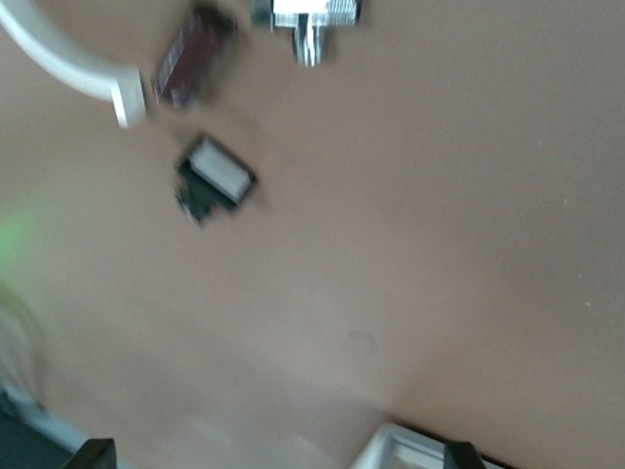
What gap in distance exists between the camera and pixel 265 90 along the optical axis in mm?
349

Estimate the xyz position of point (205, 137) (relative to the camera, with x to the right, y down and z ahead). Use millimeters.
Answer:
(-73, -65, 381)

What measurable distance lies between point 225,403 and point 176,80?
1.246 ft

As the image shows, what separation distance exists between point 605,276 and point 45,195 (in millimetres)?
439

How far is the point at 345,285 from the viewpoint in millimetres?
431

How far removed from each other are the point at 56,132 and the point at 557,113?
0.351 meters

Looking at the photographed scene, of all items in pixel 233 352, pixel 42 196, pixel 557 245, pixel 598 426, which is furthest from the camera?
pixel 233 352

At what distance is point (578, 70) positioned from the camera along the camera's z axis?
0.288m

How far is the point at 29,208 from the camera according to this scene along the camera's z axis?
0.491 metres

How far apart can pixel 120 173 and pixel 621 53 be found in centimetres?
34.1

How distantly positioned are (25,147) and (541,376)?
44.8 centimetres

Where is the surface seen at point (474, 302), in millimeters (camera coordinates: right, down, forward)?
(118, 50, 403)

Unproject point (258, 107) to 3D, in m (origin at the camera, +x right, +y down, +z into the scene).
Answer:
(-0.035, -0.081, 0.359)

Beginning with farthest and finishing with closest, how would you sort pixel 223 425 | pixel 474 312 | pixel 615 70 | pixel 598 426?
pixel 223 425
pixel 598 426
pixel 474 312
pixel 615 70

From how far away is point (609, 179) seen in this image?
0.316m

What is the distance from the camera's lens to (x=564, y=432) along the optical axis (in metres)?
0.460

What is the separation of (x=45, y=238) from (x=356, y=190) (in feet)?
1.019

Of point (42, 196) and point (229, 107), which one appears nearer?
point (229, 107)

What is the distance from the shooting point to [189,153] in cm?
37.2

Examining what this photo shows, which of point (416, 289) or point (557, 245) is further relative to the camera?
point (416, 289)

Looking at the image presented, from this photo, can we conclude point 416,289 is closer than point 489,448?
Yes

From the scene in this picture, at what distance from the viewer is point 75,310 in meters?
0.572

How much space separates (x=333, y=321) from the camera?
461 mm
